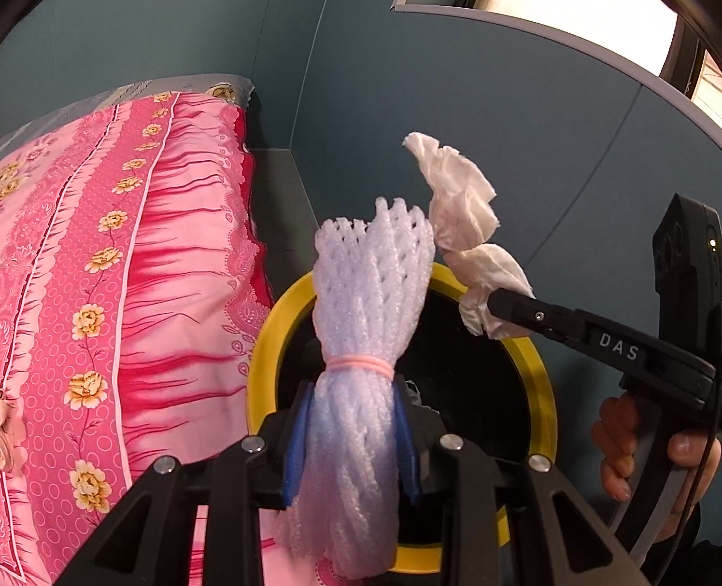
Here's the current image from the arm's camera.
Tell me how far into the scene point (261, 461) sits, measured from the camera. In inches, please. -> 2.5 inches
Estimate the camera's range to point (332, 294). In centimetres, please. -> 11.7 centimetres
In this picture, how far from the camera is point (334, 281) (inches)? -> 4.7 inches
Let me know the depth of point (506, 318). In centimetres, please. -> 17.2 centimetres
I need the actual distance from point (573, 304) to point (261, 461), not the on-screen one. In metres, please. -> 0.380 metres
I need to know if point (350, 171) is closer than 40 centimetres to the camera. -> no
